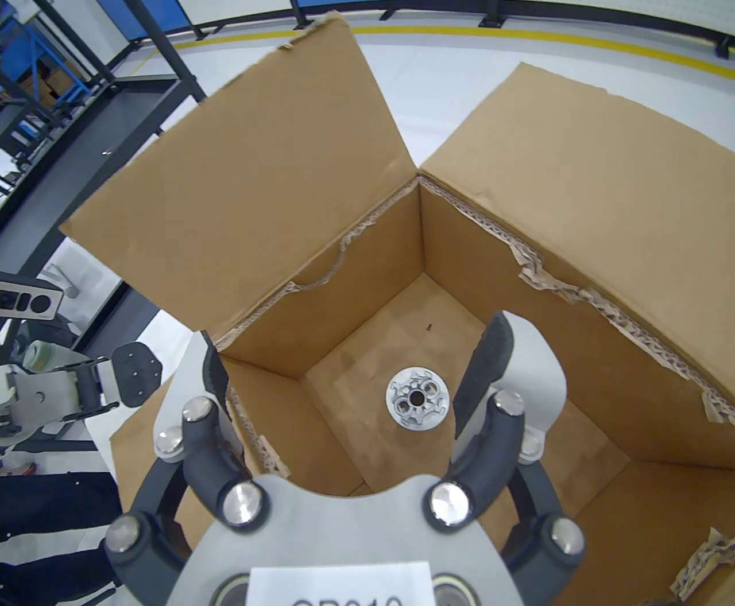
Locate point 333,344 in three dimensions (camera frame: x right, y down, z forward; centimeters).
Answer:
(-3.6, 6.0, 33.6)

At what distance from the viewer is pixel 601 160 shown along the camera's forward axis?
178 mm

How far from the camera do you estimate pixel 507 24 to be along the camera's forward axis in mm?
1578

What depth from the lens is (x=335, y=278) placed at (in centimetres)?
25.6

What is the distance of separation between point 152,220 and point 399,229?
0.622ft

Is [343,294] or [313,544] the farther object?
[343,294]

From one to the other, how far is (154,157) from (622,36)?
92.62 inches

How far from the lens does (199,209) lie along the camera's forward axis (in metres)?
0.171

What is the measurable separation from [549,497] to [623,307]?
0.144m

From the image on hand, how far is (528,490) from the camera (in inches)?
2.82

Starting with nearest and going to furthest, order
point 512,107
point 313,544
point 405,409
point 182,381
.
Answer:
point 313,544, point 182,381, point 512,107, point 405,409

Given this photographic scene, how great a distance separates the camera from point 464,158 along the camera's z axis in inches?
8.44

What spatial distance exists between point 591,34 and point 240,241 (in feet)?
7.537

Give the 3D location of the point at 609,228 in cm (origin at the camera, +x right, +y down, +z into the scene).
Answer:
(15.5, -4.2, 16.8)

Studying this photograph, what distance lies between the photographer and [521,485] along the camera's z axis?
74 millimetres

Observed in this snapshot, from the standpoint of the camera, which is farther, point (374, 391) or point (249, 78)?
point (374, 391)

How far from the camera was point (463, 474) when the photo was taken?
64mm

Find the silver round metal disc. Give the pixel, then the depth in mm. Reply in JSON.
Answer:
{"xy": [418, 396], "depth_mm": 288}
